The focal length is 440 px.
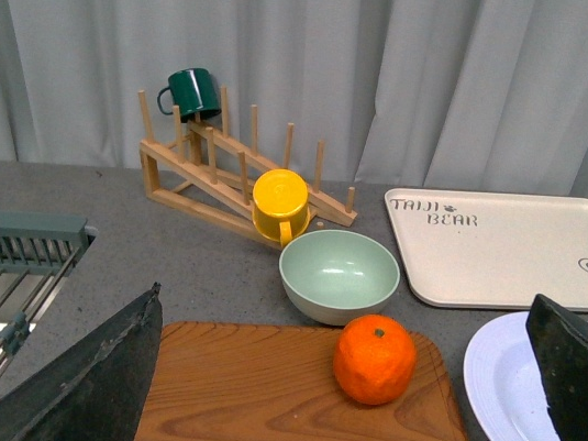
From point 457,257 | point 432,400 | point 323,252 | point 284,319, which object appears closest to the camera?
point 432,400

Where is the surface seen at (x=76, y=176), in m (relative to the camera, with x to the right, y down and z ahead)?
(-0.382, -0.077, 0.774)

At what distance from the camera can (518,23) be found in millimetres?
630

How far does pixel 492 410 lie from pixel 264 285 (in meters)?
0.287

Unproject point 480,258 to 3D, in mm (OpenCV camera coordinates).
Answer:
(266, 55, 617)

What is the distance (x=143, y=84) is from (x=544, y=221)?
70.1 centimetres

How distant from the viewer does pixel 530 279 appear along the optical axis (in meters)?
0.585

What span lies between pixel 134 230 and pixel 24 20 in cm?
35.8

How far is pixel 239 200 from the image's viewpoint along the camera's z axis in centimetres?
61.4

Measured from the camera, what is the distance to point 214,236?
0.636 m

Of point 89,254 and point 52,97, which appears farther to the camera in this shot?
point 52,97

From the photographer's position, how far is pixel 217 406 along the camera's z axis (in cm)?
39.5

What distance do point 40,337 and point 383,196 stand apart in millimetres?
544

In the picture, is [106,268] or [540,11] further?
[540,11]

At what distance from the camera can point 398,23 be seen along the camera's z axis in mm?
633

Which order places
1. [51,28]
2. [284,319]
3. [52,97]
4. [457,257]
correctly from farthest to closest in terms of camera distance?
[52,97], [51,28], [457,257], [284,319]

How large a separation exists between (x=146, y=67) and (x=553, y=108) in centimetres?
66.2

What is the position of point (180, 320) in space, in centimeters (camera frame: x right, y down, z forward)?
(-12.8, 11.4, 49.8)

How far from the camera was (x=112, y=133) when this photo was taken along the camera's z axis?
786mm

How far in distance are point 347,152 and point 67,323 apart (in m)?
0.504

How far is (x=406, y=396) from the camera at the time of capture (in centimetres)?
41.4

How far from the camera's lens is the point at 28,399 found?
66mm

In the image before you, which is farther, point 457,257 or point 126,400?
point 457,257
